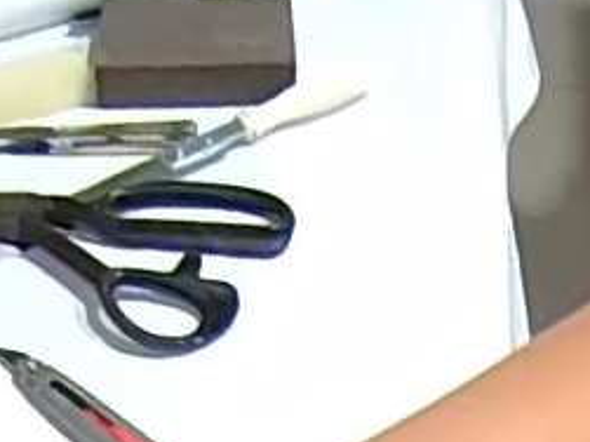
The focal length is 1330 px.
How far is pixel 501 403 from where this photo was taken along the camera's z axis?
0.334 meters

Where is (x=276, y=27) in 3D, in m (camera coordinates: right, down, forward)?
(-0.009, -0.097, 0.663)

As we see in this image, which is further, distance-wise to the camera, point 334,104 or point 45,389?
point 334,104

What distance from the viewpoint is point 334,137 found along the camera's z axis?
25.50 inches

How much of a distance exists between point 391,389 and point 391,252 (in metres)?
0.066

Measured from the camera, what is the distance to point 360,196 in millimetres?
647

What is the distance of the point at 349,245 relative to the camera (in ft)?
2.093

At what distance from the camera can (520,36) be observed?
2.661 ft

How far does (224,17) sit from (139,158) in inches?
3.98

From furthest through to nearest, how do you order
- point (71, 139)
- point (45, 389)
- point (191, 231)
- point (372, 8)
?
point (372, 8) → point (71, 139) → point (191, 231) → point (45, 389)

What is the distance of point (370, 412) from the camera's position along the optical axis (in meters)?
0.627

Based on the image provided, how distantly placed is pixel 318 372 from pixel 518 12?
0.297 m

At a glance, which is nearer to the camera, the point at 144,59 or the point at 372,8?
the point at 144,59

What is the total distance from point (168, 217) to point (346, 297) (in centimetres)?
10.7

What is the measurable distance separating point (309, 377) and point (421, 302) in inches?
2.65

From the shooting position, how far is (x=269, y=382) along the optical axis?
0.618 meters

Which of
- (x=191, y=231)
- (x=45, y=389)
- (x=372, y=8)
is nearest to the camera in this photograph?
(x=45, y=389)

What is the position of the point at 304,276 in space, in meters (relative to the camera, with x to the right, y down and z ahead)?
(0.004, 0.026, 0.630)

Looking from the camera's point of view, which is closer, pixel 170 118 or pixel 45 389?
pixel 45 389

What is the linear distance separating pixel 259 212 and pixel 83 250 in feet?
0.256

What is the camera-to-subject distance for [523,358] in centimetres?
34.6

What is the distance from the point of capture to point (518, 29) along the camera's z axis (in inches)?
31.82

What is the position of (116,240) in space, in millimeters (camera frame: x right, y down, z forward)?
(-77, 9, 570)
